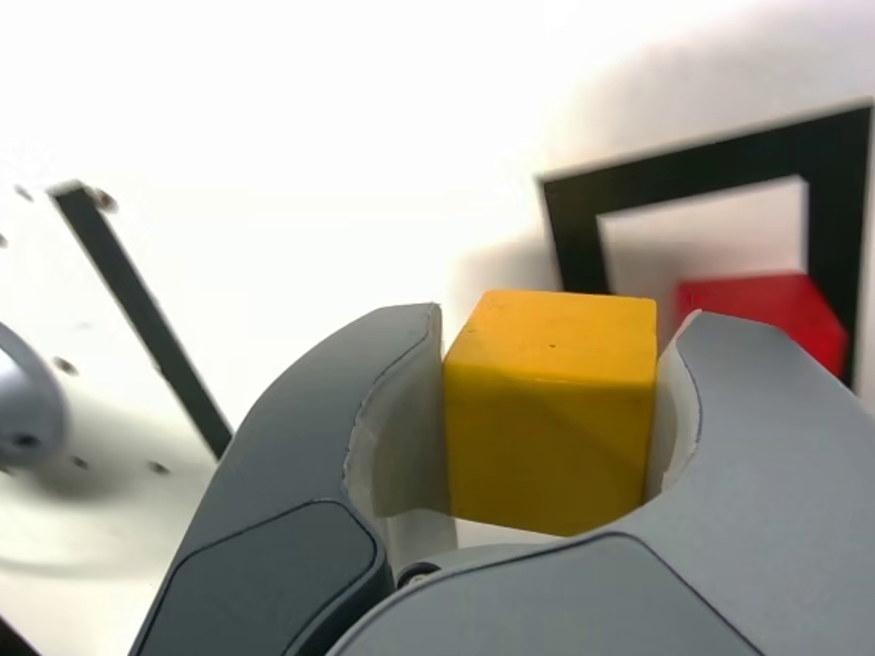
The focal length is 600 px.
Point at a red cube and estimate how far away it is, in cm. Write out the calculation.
Location: (788, 302)
Opposite edges: (693, 281), (846, 333)
Span in the image = √((846 − 693)² + (333 − 281)²) = 162 px
Actual span ≈ 5.2 cm
Distance = focal length × actual span ÷ span in the image = 600 × 5.2 ÷ 162 = 19.3 cm
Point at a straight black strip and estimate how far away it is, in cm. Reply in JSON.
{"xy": [75, 204], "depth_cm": 24.1}
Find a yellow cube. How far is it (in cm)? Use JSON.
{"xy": [523, 440], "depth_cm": 11.5}
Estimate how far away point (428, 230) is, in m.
0.217
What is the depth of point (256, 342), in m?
0.262
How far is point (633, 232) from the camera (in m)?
0.202
